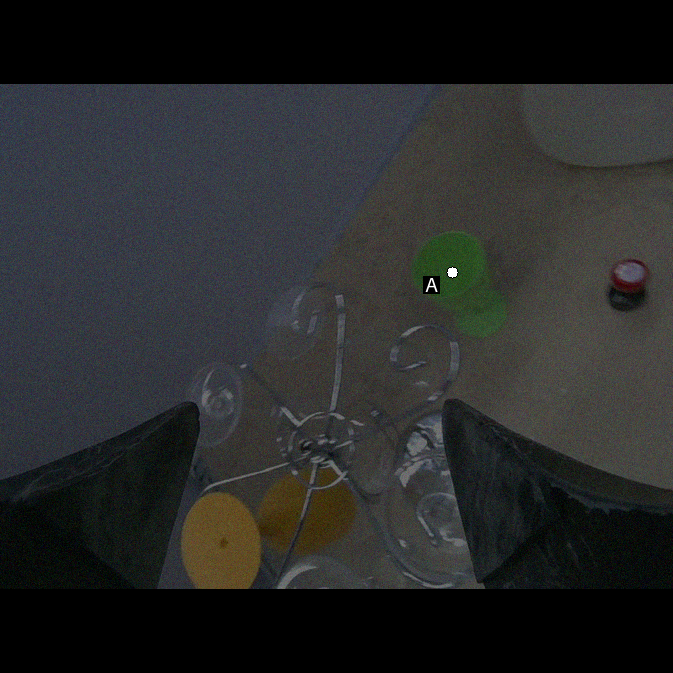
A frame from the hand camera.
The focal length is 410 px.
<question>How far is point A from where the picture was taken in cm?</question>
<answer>Somewhere near 51.8 cm.</answer>
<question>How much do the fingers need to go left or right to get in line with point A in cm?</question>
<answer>Just about 15.1 cm right.</answer>
